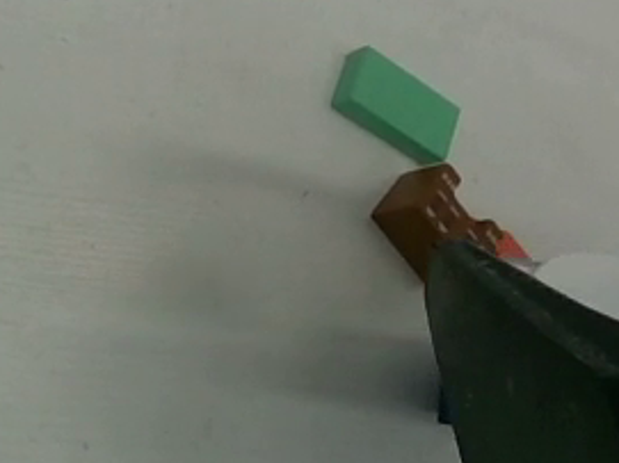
<question>Is it the spot at pixel (x=218, y=224) or the spot at pixel (x=492, y=302) that's closer to the camera?</question>
<answer>the spot at pixel (x=492, y=302)</answer>
<question>Is it the spot at pixel (x=405, y=206) or the spot at pixel (x=97, y=334) that's closer to the camera?</question>
<answer>the spot at pixel (x=97, y=334)</answer>
<question>Is it the spot at pixel (x=403, y=169) or the spot at pixel (x=124, y=169) that's closer to the camera?</question>
<answer>the spot at pixel (x=124, y=169)</answer>
<question>How far back from the lens is the spot at pixel (x=414, y=179)? Round it.</question>
<answer>0.41 m</answer>
